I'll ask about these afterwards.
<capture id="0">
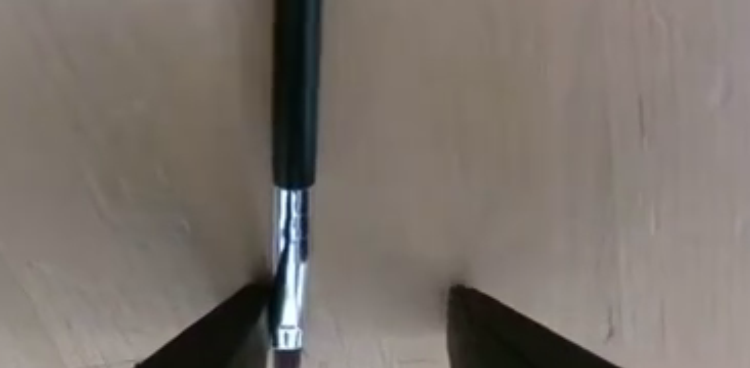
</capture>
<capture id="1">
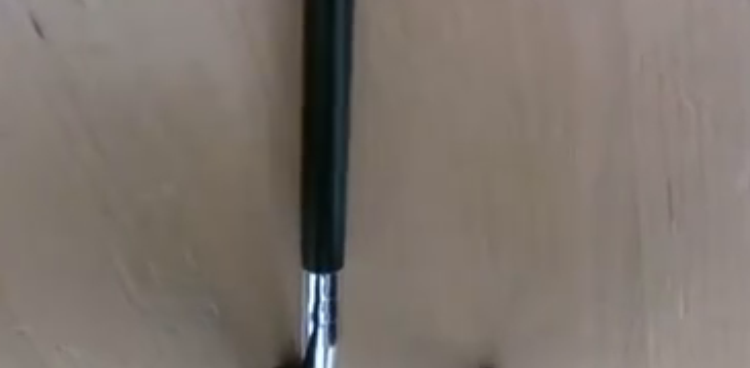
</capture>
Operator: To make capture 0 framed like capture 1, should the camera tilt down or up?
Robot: up
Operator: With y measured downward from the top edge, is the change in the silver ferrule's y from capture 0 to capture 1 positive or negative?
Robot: positive
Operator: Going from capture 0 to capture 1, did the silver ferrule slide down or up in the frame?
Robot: down
